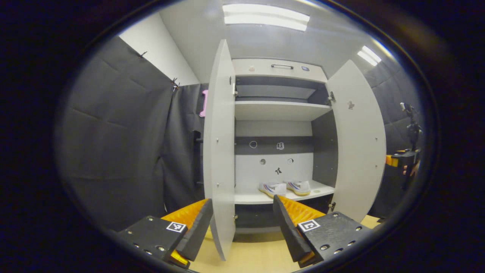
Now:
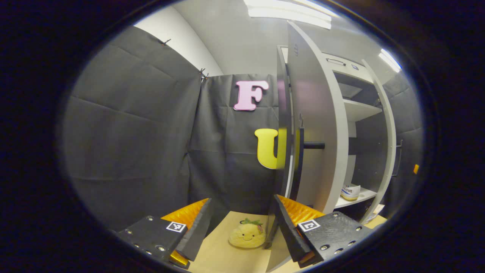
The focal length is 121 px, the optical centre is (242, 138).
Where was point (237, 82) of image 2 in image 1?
[203, 91]
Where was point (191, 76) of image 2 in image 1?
[164, 86]
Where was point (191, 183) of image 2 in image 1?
[165, 182]
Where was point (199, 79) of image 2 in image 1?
[171, 89]
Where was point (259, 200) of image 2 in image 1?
hidden
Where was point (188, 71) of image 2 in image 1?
[160, 81]
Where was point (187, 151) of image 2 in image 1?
[160, 154]
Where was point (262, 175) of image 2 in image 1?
hidden
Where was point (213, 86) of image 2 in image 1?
[183, 95]
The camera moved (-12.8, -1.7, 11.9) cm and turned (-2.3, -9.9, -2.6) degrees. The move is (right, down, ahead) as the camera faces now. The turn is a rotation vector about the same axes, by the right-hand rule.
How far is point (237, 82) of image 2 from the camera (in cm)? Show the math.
Same point in image 1: (203, 91)
Lens distortion: too large to triangulate
Depth ≈ 105.3 cm
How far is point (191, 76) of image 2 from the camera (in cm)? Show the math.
Same point in image 1: (164, 86)
Lens distortion: too large to triangulate
Depth ≈ 95.8 cm
